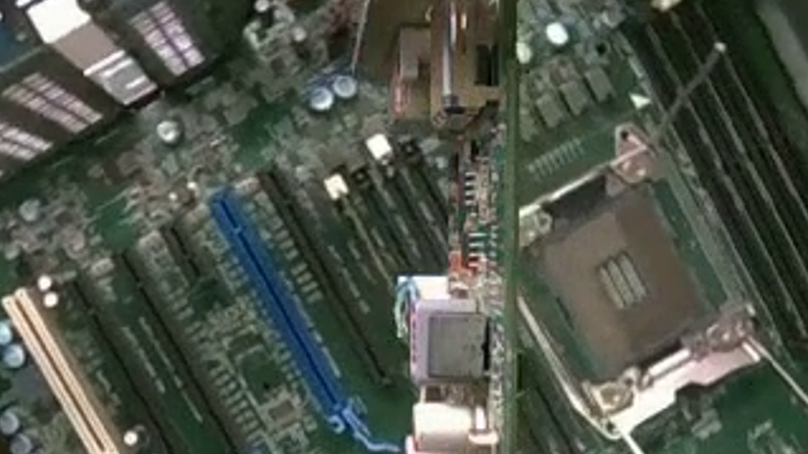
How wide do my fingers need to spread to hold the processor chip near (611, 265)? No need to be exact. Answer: 5cm
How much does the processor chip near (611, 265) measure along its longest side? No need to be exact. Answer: 7cm
